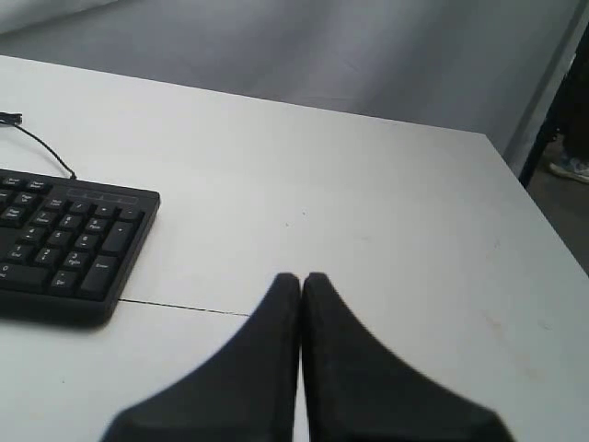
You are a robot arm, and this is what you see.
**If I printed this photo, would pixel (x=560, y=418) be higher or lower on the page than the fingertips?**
lower

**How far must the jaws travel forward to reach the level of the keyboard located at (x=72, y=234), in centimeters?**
21.4 cm

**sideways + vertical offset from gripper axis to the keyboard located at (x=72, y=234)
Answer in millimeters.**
165 mm to the left and 69 mm down

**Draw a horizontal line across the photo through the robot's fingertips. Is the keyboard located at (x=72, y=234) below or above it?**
above

